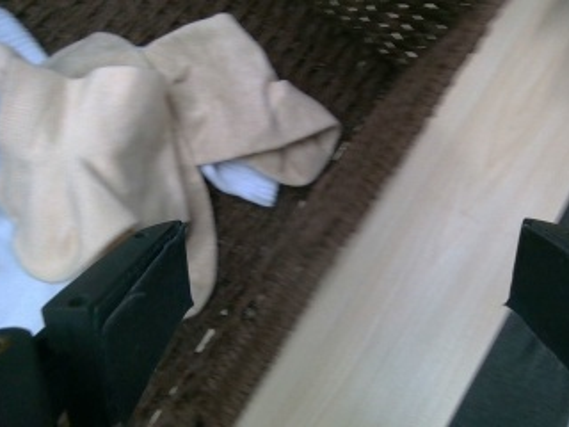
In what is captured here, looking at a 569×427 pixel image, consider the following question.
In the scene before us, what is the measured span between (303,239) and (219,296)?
86 millimetres

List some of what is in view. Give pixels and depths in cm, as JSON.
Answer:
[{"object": "beige sock", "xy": [98, 145], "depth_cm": 19.3}, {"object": "basket wall", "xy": [399, 150], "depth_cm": 14.9}]

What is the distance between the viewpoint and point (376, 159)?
15.8cm

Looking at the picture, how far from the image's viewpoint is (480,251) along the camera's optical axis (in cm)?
27.3

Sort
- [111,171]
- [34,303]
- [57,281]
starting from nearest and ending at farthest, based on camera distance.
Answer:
[57,281]
[111,171]
[34,303]

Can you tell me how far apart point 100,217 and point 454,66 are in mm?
165

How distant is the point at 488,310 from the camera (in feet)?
0.88

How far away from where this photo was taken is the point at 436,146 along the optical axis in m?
0.28

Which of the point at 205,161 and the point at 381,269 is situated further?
the point at 381,269

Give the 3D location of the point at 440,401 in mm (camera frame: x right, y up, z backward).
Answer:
(108, -130, -259)

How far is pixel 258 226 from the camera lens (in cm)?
24.7

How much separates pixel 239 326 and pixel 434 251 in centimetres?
15.3

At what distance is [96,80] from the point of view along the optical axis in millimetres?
196

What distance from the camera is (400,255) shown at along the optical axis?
0.26 meters

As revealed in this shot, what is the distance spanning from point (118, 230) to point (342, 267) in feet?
0.46

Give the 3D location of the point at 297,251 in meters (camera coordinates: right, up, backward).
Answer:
(0.006, -0.017, -0.177)

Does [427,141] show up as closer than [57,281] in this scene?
No

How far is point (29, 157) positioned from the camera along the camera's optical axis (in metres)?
0.18
